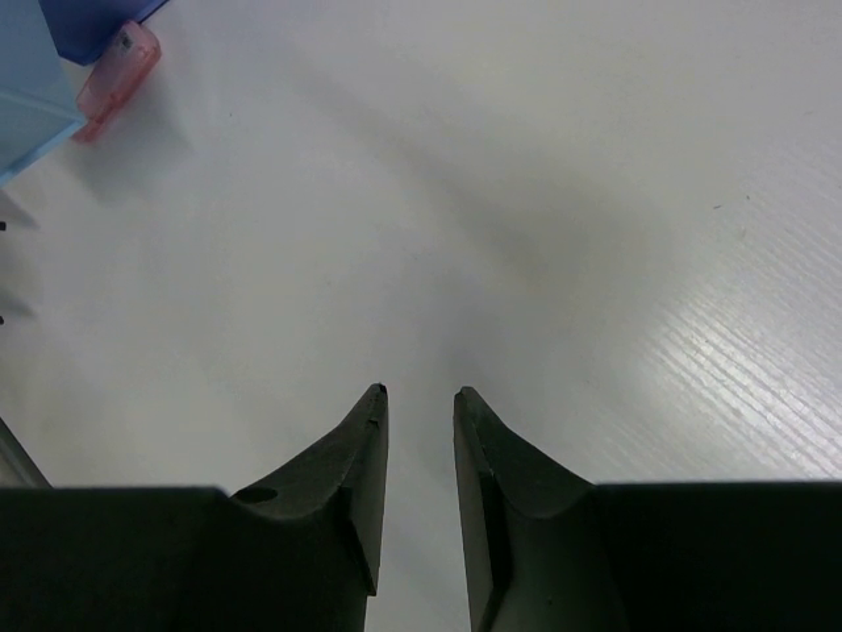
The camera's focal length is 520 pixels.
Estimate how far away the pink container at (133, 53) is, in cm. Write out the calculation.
Actual span ≈ 2.5 cm
Opposite edges: (94, 71), (129, 97)
Span in pixels = sqrt((129 - 94)^2 + (97 - 71)^2) = 44 px
Depth = focal length * actual span / span in pixels = 520 * 2.5 / 44 = 29.5 cm
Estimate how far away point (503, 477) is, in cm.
8.3
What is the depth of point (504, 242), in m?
0.235
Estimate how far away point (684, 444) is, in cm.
21.2
